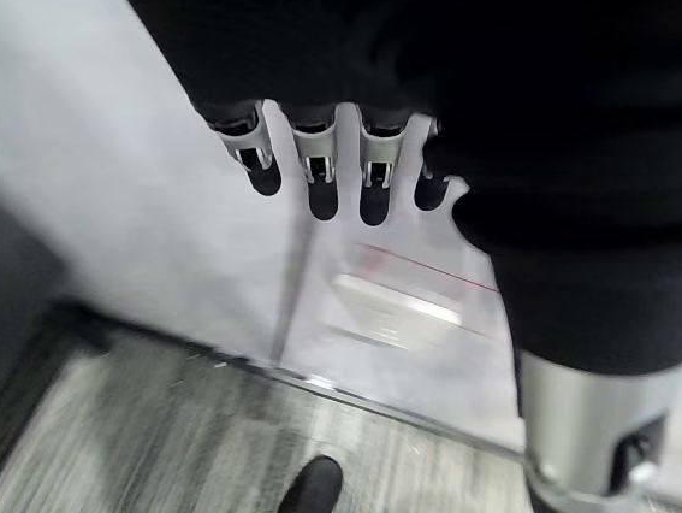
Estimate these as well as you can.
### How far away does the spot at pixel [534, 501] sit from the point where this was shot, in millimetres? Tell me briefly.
Around 113 millimeters.

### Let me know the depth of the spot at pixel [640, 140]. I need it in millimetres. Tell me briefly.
47 millimeters, roughly.

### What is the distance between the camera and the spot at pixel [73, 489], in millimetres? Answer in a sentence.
The camera is 490 millimeters from the spot at pixel [73, 489].

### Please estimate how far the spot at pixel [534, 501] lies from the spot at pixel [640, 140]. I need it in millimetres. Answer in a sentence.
The distance is about 117 millimeters.

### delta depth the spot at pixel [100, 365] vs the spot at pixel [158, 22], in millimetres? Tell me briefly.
Around 494 millimeters deeper.

